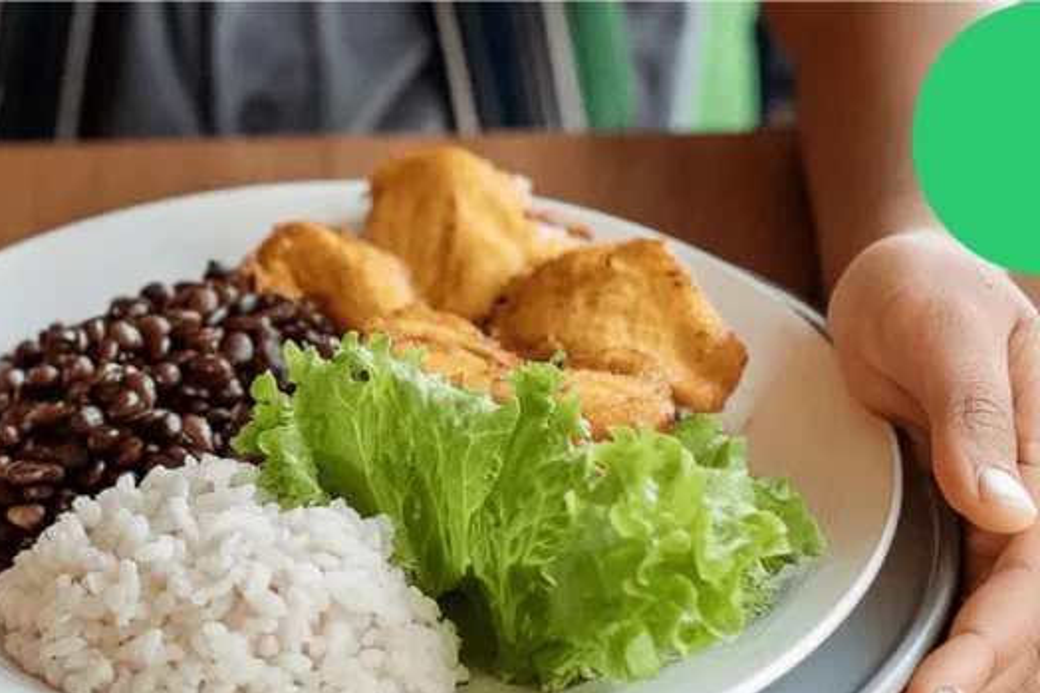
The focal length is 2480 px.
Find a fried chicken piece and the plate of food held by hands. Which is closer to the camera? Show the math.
Fried chicken piece: pixel (626, 318), depth ≈ 64.2 cm
Plate of food held by hands: pixel (330, 497), depth ≈ 56.9 cm
Comparison: 56.9 < 64.2
Answer: plate of food held by hands
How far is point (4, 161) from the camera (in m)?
0.81
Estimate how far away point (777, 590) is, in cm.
55.7
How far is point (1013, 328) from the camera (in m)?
0.60
